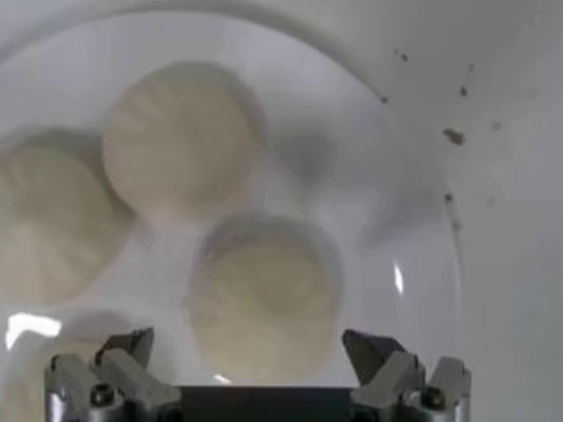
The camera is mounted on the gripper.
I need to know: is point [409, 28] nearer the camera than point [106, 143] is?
no
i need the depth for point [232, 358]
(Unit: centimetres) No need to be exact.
Around 27 centimeters.
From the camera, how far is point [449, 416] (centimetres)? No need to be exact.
Looks like 15 centimeters.
